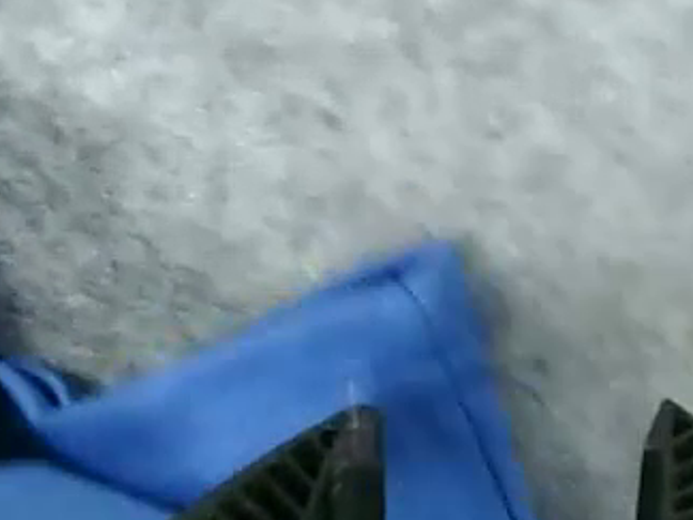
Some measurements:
* **distance the point at (7,450) to the blue shirt @ (206,422):** 3.1 cm
* **real distance the point at (227,294) to the point at (63,178):** 2.6 cm
* **distance camera to the blue shirt @ (206,422):** 13.0 cm
* **the point at (155,232) range from camera:** 13.1 cm
* **the point at (7,450) depth estimate:** 14.0 cm
